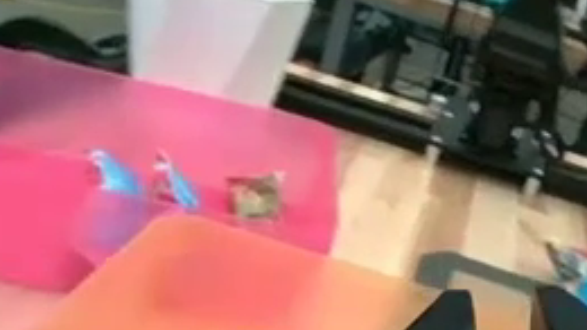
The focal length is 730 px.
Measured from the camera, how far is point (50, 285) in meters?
0.416

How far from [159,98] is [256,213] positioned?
0.118 m

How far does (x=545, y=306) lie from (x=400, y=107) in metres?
0.780

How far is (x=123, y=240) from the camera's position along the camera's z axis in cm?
40.0

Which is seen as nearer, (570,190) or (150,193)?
(150,193)

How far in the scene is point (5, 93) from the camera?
22.36 inches

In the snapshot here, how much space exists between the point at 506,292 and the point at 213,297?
23.6 centimetres

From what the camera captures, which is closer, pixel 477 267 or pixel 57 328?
pixel 57 328

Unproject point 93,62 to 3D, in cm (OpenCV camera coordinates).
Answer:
(-17.7, -9.3, 72.3)

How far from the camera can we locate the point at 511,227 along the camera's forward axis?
0.633 meters

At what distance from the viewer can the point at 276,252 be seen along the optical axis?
1.229 ft

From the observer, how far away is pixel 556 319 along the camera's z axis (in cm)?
8.7

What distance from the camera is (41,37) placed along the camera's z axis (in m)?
0.723

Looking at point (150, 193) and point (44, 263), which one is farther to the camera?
point (150, 193)

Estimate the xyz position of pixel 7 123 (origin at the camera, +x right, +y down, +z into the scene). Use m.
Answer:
(-0.198, -0.029, 0.573)

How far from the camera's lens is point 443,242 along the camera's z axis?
1.884 feet

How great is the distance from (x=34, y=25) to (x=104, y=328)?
0.466 m
